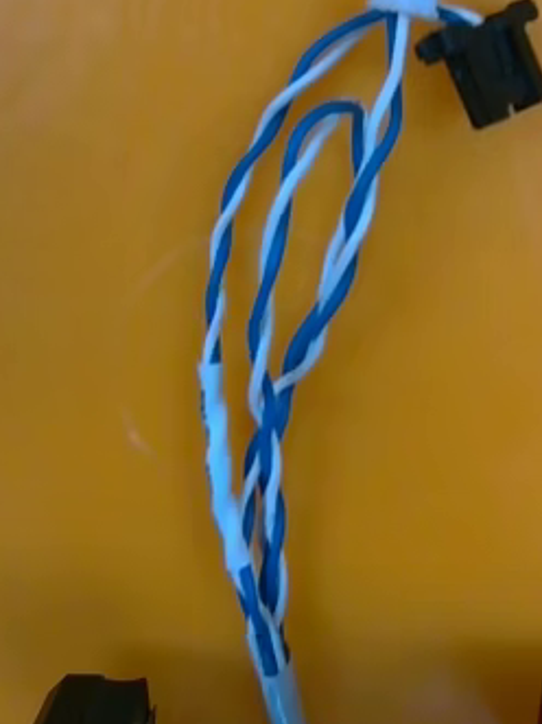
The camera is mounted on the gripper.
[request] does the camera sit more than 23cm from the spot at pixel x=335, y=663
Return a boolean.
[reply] false
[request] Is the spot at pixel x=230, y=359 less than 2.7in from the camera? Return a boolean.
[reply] false
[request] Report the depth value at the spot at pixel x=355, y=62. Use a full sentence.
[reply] In camera coordinates, the spot at pixel x=355, y=62 has a depth of 8.9cm.
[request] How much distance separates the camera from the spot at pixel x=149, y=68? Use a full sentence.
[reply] Relative to the camera, the spot at pixel x=149, y=68 sits at a depth of 9.1cm.
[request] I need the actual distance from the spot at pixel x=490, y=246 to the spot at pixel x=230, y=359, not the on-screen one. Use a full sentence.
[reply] Taking depth into account, the spot at pixel x=490, y=246 and the spot at pixel x=230, y=359 are 3.2cm apart.
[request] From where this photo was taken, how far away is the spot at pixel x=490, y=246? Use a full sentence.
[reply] The spot at pixel x=490, y=246 appears at a camera distance of 9.3cm.
